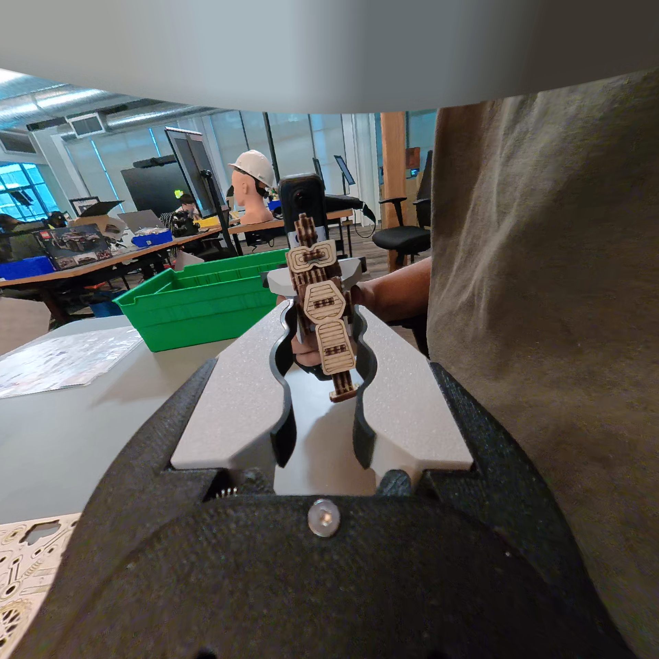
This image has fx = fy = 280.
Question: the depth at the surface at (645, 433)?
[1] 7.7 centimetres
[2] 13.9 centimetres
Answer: 1

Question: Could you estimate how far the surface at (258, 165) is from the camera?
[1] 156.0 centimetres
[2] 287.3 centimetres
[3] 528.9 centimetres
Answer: 1

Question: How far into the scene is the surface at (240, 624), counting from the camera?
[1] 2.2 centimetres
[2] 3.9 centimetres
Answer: 2

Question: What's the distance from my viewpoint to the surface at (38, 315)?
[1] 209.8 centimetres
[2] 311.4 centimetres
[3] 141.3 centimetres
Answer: 1

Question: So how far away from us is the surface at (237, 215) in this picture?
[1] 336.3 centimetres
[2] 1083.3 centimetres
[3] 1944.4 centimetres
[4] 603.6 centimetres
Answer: 1

